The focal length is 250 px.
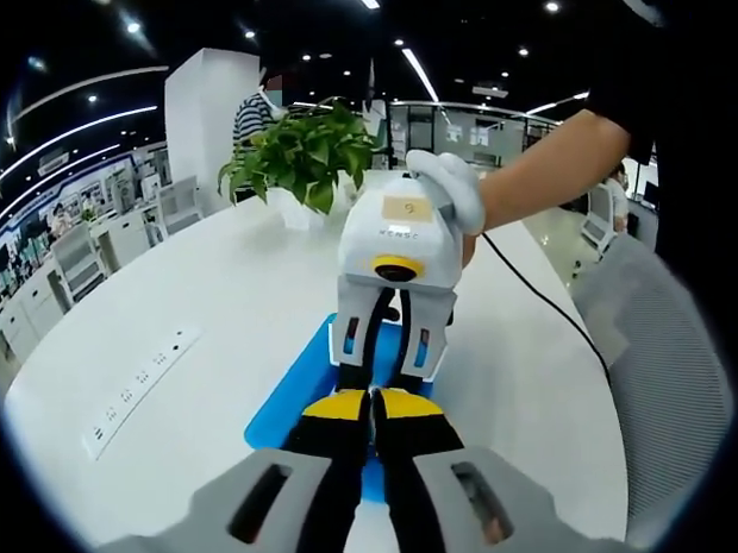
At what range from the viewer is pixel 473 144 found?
5.181 m

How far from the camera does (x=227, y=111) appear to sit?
2.256 m

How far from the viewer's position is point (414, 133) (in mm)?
5520

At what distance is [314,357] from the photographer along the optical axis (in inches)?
9.21

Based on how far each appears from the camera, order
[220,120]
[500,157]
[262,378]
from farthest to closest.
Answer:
[500,157] > [220,120] > [262,378]

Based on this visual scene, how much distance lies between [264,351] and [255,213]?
70.7cm

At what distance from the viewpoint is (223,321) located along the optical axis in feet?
1.097

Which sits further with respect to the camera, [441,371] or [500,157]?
[500,157]

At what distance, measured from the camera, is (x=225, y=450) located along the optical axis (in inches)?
6.65

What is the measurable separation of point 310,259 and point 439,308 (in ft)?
1.230

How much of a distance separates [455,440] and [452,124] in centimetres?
658.3

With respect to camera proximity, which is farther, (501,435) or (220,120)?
(220,120)

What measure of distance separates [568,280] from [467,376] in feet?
7.532

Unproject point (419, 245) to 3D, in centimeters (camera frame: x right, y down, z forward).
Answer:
(2.4, -1.5, 11.8)

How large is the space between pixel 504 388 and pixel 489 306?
151 mm

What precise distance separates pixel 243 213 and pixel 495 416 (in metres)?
0.979

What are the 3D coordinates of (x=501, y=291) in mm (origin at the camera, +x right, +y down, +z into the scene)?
(221, 26, 378)

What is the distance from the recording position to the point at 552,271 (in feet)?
1.395

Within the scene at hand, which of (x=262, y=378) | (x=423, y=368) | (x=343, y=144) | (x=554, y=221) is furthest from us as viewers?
(x=554, y=221)

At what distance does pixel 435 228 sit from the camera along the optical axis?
11.7 cm

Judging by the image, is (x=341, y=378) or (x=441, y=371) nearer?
(x=341, y=378)

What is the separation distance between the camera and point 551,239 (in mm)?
2559

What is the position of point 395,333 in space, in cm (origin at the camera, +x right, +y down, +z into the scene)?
(2.8, 5.9, 25.5)
